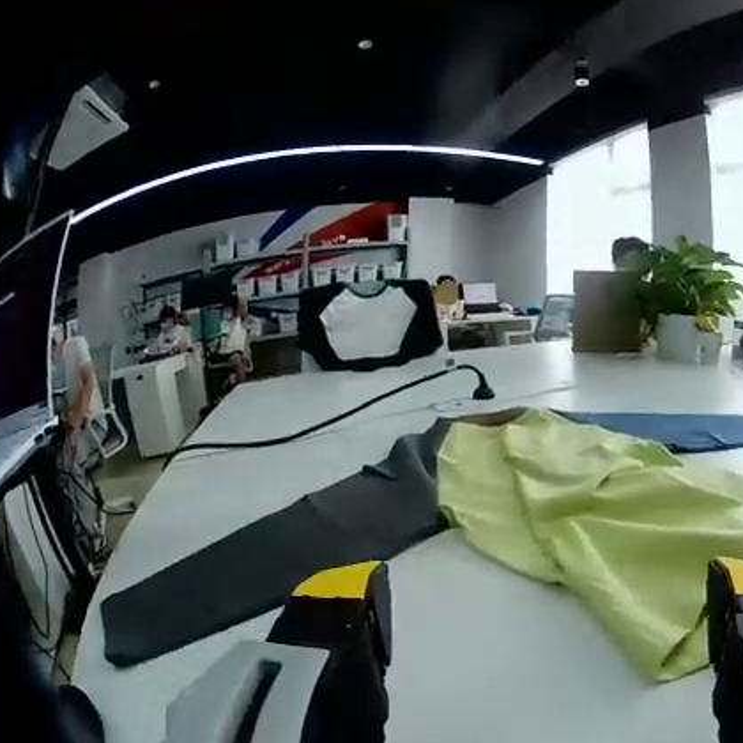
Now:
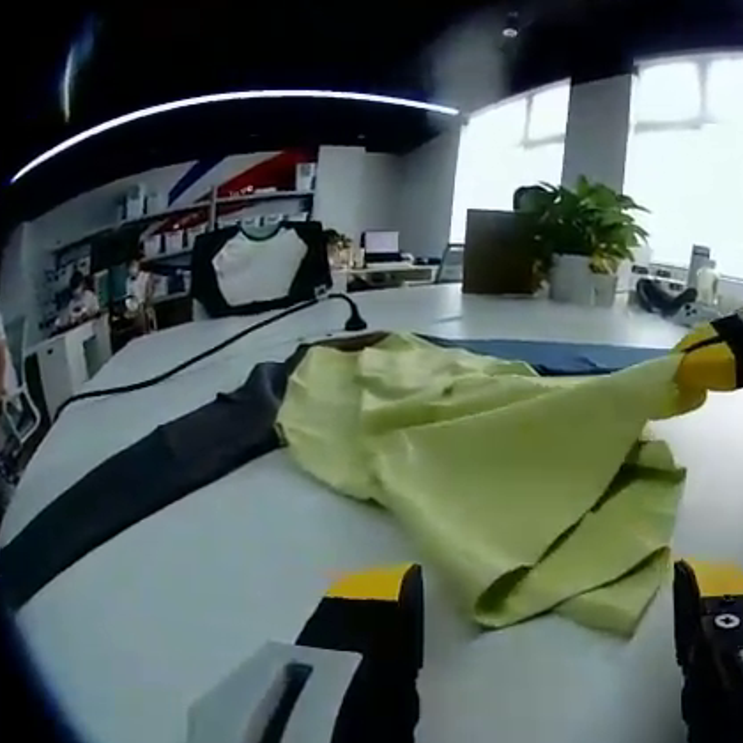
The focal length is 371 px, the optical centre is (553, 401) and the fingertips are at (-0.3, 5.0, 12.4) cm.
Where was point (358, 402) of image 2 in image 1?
[516, 485]
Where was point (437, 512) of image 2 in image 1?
[619, 593]
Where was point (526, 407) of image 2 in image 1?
[677, 496]
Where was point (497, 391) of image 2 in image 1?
[650, 480]
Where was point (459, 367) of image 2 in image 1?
[604, 450]
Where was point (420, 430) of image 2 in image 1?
[587, 519]
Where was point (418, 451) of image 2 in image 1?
[591, 539]
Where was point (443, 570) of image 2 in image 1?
[628, 640]
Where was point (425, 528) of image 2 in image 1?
[611, 608]
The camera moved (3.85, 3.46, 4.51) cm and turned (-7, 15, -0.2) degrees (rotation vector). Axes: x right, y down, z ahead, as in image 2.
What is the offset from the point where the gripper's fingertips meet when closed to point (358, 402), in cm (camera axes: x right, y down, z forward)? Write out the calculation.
Match in image 1: (516, 485)
Lens distortion: too large to triangulate
Estimated depth ≈ 26.2 cm
Right of the camera ≈ -15.3 cm
Down from the camera ≈ 0.1 cm
From the fingertips = (right, down, depth) - fingertips = (-15.3, 0.1, 26.2) - (-0.3, 5.0, 12.4) = (-15.0, -4.9, 13.8) cm
Is that point where the fingertips would close? no
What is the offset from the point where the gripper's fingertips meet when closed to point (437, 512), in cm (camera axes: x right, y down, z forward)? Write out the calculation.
Match in image 1: (619, 593)
Lens distortion: too large to triangulate
Estimated depth ≈ 15.8 cm
Right of the camera ≈ -5.3 cm
Down from the camera ≈ 5.1 cm
From the fingertips = (right, down, depth) - fingertips = (-5.3, 5.1, 15.8) - (-0.3, 5.0, 12.4) = (-5.0, 0.1, 3.4) cm
Is that point where the fingertips would close? no
